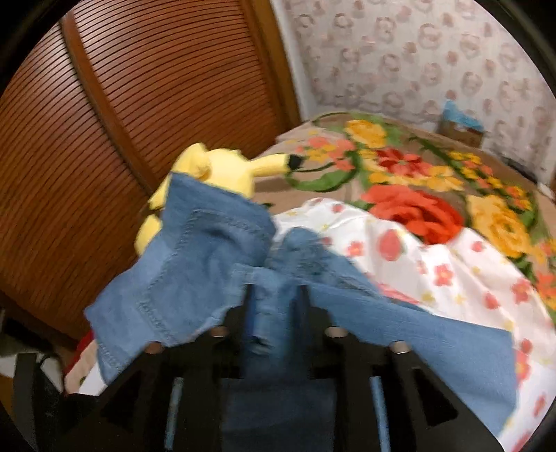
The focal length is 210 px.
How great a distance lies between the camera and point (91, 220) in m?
0.465

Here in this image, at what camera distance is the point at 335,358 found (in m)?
0.066

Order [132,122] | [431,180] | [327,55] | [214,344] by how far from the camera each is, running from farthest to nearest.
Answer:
[327,55], [431,180], [132,122], [214,344]

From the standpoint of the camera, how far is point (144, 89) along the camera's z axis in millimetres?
423

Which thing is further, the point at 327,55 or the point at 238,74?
the point at 327,55

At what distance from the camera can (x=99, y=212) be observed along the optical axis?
0.479 metres

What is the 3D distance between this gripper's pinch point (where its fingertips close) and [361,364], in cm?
7.7

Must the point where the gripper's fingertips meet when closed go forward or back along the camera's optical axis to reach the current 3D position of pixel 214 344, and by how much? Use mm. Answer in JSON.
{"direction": "back", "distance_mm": 60}

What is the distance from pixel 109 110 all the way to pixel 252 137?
56.0 centimetres

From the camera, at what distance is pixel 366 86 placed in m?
1.201

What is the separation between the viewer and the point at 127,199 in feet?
1.773

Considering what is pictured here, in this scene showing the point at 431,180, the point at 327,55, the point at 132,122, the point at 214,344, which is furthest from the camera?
the point at 327,55

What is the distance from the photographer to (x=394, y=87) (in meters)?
1.073

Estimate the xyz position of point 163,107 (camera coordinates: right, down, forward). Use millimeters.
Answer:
(-323, -383, 495)

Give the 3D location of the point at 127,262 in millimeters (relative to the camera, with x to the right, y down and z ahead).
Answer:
(-480, 77, 601)

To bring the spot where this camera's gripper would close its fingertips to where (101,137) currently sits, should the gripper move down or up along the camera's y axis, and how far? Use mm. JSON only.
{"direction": "up", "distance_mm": 312}

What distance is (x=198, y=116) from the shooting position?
60.1cm

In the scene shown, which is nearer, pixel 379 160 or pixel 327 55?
pixel 379 160

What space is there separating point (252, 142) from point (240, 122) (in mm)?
103

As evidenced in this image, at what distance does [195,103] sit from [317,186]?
0.479m

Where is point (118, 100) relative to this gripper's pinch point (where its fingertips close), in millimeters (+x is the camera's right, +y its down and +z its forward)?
(-413, -402, 251)

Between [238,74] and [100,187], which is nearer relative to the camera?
[100,187]

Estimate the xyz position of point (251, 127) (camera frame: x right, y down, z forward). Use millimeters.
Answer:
(-91, -440, 788)

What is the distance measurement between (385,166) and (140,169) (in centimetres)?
79.4

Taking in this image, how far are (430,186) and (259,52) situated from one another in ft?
2.677

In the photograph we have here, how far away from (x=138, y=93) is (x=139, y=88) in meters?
0.018

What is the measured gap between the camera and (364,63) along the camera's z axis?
1.070 m
